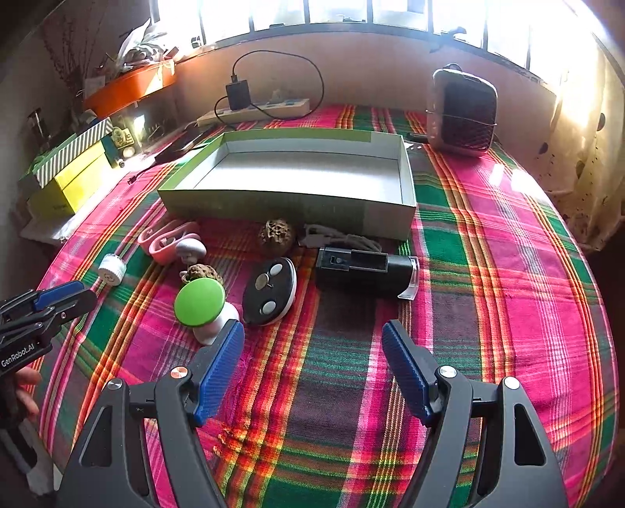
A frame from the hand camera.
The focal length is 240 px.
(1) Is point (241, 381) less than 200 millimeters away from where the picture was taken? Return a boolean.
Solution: True
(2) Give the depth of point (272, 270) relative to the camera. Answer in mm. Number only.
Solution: 148
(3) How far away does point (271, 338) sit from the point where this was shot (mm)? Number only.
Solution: 139
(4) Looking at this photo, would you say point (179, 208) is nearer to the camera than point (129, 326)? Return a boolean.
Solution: False
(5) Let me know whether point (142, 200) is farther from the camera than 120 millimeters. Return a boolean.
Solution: True
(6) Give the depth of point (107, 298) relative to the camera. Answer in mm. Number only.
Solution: 164
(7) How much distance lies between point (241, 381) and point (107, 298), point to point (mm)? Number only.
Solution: 161
